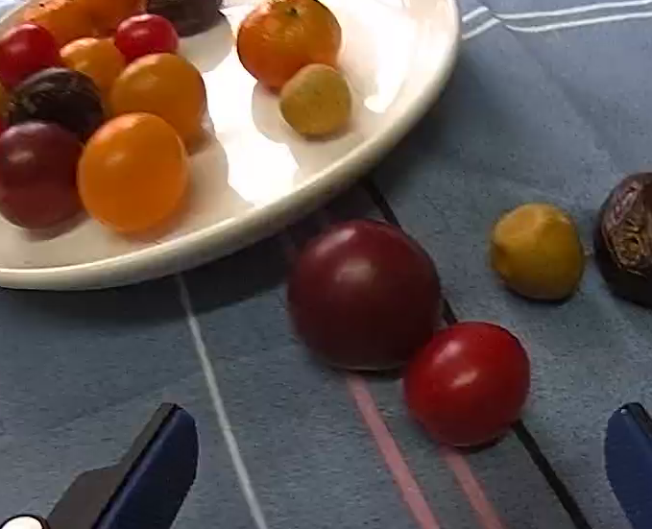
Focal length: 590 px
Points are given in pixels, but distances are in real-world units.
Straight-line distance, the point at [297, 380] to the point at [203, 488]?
roughly 4.1 centimetres
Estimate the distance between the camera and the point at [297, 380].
It's 16.5 centimetres away.
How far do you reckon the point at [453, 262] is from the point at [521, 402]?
~5.9 centimetres
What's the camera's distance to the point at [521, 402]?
About 13.3 centimetres from the camera.
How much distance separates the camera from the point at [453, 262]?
That's 18.1 centimetres.
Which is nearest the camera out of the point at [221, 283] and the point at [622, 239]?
The point at [622, 239] is in front.
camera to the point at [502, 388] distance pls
The point at [502, 388] sits about 13.1 centimetres away.
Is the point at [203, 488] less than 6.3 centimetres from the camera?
No.
